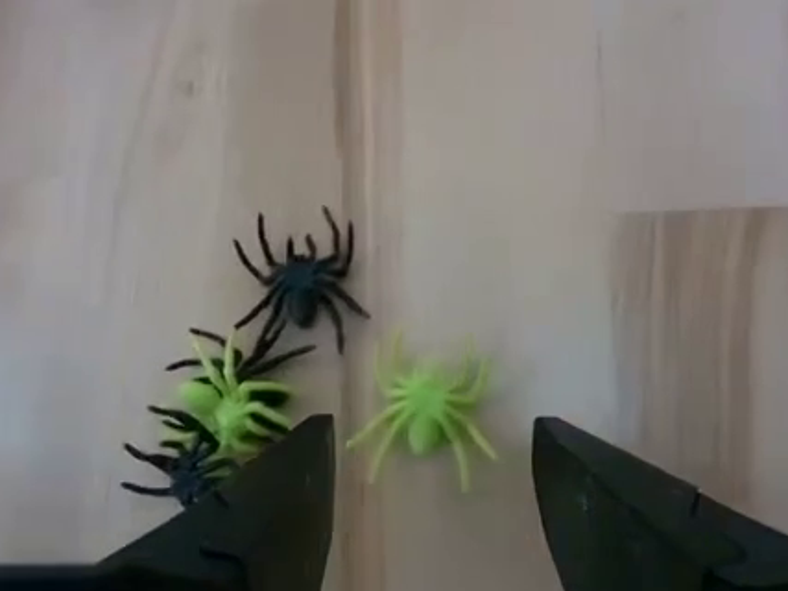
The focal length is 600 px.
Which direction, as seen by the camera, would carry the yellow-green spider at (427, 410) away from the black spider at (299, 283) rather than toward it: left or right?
Right
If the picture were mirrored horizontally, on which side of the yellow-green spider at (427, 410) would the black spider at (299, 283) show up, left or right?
Right
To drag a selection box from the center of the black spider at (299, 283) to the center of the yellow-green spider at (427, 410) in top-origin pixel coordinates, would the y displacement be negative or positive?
Positive
